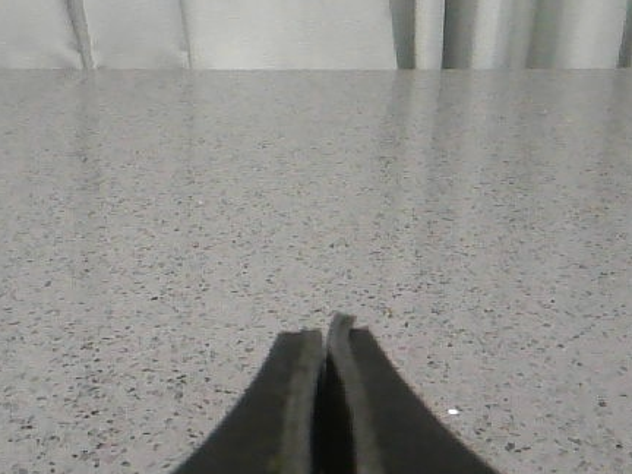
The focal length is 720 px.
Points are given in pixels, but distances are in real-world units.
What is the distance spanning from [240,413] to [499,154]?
398 mm

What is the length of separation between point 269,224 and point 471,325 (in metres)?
0.12

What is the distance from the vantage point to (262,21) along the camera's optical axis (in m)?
0.65

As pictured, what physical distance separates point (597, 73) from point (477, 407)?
512 millimetres

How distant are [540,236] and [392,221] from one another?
7.3cm

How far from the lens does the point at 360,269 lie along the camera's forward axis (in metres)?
0.32

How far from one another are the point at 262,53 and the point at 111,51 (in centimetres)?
13.7

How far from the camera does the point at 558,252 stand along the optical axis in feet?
1.11

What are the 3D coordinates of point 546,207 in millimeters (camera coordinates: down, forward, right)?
(-16, 384, 124)

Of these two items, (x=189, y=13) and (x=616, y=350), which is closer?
(x=616, y=350)

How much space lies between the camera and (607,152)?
0.47m

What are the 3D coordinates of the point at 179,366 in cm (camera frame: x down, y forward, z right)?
(4.6, 25.7, -4.8)

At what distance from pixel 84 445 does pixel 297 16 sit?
1.658ft

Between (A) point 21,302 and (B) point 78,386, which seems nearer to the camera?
(B) point 78,386

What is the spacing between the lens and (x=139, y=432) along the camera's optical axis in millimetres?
226

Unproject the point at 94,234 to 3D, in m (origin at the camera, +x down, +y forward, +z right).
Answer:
(-0.001, 0.351, -0.108)

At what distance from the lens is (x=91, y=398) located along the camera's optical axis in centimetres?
24.1

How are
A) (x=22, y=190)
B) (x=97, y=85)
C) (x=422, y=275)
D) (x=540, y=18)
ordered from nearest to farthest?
(x=422, y=275)
(x=22, y=190)
(x=97, y=85)
(x=540, y=18)

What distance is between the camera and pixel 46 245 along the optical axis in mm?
341

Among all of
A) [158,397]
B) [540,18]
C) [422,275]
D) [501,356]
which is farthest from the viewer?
[540,18]

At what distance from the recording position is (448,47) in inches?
27.53

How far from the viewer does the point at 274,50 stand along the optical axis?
664 mm

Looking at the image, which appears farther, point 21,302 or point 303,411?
point 21,302
